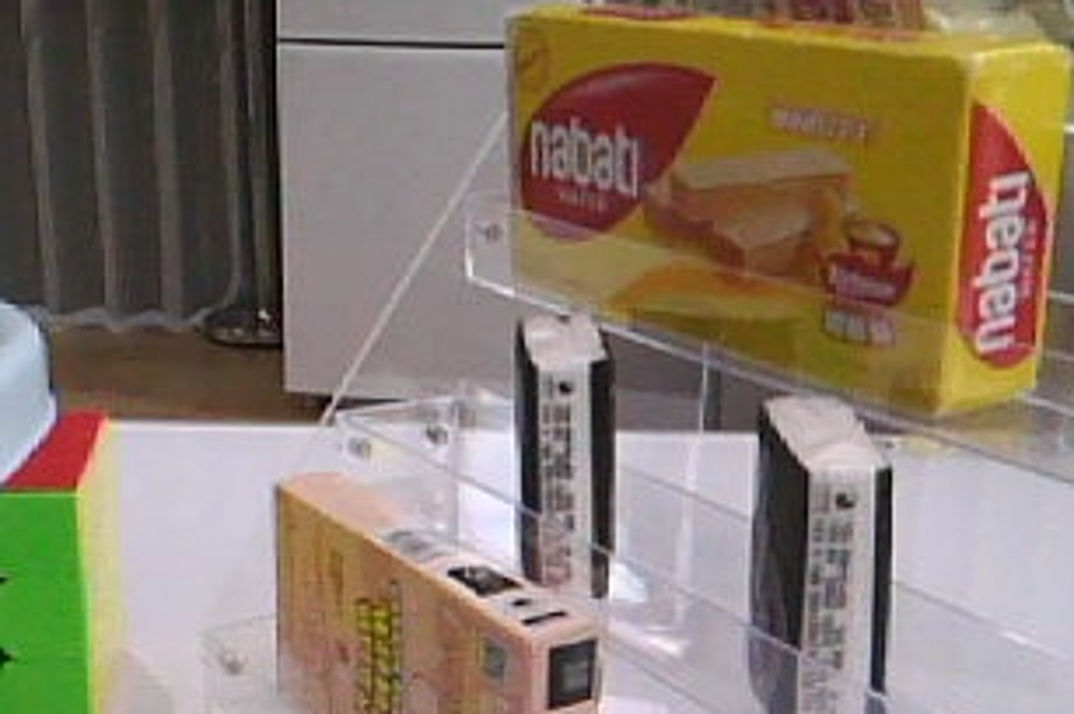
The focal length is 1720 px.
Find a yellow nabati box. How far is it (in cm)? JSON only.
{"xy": [820, 204], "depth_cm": 46.3}
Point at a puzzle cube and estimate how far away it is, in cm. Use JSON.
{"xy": [43, 600], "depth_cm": 56.6}
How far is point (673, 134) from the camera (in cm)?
50.6
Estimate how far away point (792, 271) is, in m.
0.48
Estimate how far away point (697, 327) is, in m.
0.52
